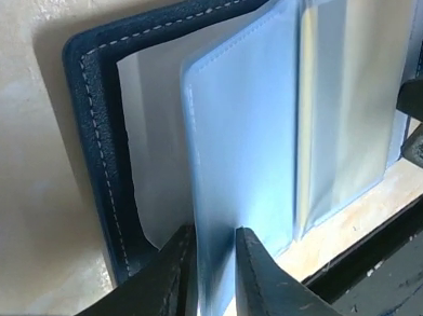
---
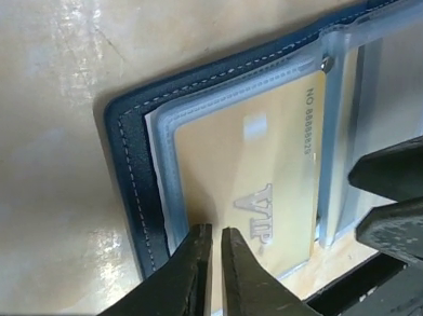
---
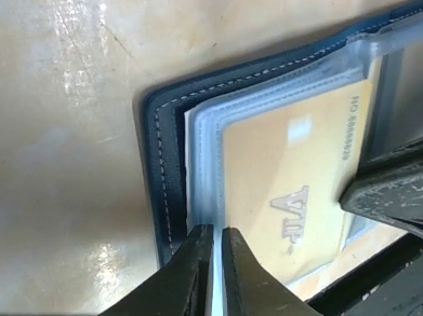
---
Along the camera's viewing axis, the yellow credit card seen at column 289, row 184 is 15.8 cm out.
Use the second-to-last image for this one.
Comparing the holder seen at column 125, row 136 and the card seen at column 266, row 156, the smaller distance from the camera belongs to the holder.
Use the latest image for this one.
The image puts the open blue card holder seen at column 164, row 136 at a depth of 12.6 cm.
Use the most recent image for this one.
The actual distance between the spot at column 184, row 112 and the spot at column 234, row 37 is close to 2.5 cm.
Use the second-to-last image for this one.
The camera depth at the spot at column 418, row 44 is 18.4 cm.
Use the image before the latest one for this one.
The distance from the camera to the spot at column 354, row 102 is 17.4 cm.
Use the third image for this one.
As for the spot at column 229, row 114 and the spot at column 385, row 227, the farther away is the spot at column 385, row 227.
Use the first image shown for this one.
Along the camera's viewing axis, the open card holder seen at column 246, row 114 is 13.3 cm out.
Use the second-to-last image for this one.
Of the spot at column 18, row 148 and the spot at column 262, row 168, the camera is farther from the spot at column 262, row 168.
